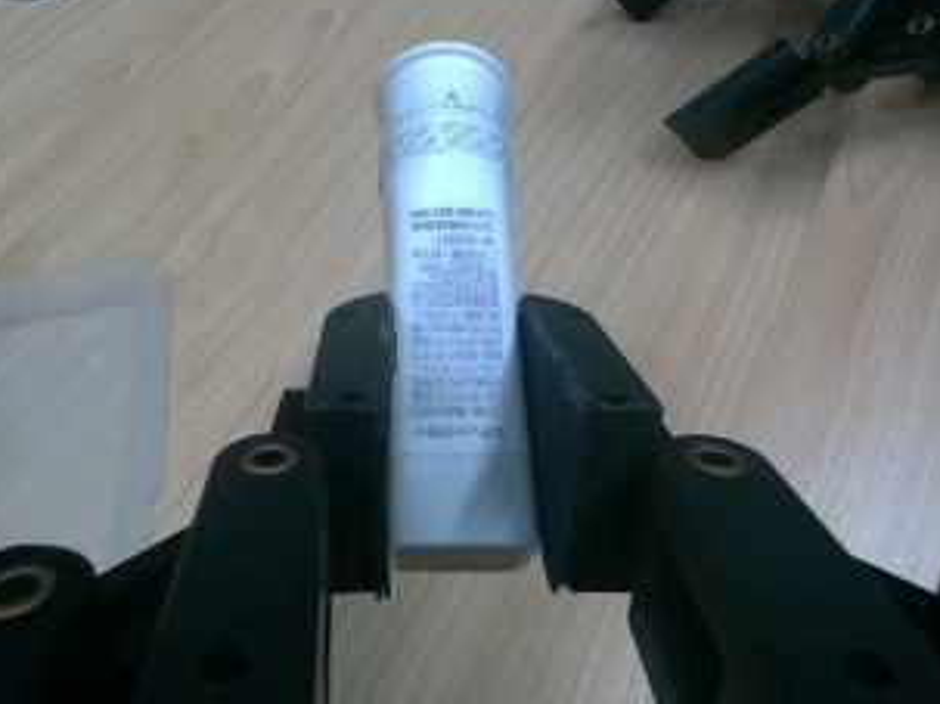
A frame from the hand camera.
* **true width of the white tube at pixel x=448, y=271:** 19 mm.
